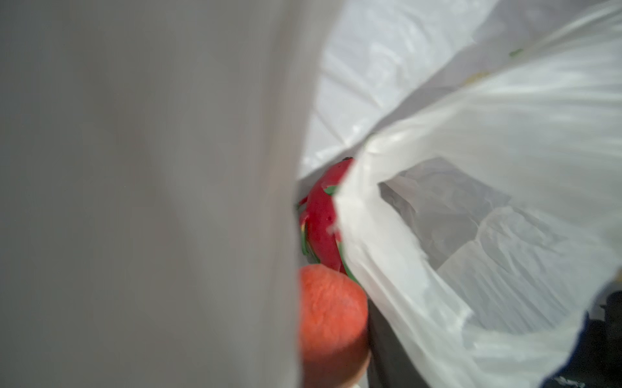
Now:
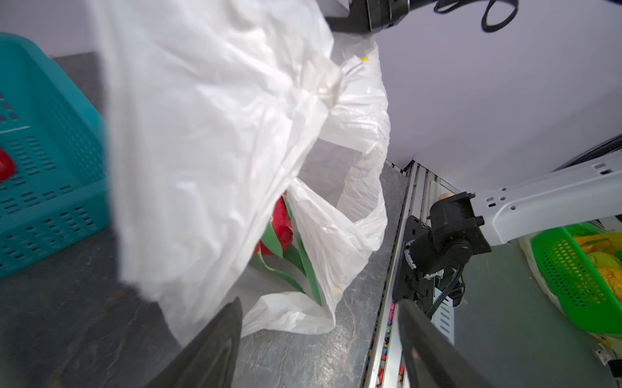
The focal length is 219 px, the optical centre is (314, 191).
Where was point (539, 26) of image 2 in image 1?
out of view
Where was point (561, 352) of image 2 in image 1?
out of view
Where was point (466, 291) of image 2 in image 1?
out of view
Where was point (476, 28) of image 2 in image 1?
out of view
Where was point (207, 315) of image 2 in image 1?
moved
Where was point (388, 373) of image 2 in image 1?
out of view
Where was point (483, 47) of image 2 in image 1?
out of view
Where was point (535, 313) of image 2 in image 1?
out of view
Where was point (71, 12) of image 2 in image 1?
out of view
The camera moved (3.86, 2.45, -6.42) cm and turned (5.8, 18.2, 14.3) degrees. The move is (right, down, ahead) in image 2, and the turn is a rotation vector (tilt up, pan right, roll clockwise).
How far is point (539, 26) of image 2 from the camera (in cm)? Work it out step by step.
Match in image 1: out of view, so can't triangulate
Depth ≈ 40.7 cm
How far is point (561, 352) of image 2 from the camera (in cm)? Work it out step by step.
Match in image 1: out of view, so can't triangulate
Depth ≈ 42.4 cm
